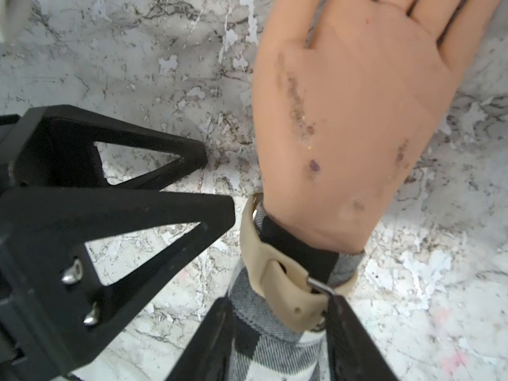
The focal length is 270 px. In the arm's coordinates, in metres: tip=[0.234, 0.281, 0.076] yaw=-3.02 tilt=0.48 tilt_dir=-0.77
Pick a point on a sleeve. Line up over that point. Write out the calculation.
Sleeve: at (274, 357)
Spot straight below the gripper: (283, 294)
Offset right in the picture ≈ -0.005 m
Offset up in the picture ≈ -0.030 m
Picture right, in the arm's axes = (cos(yaw), sin(yaw)) = (cos(-3.02), sin(-3.02)) = (-0.993, -0.121)
Picture up, in the arm's axes = (-sin(yaw), cos(yaw)) = (0.121, -0.993)
Move = offset right × picture right + offset up × picture up = -0.005 × (-0.993, -0.121) + (-0.030) × (0.121, -0.993) = (0.001, 0.030) m
Target = tip + move = (0.234, 0.281) + (0.001, 0.030) = (0.235, 0.311) m
Distance to move = √(0.001² + 0.030²) = 0.030 m
Lined up to begin with (within 0.02 m)? 0.030 ≥ 0.02, so no
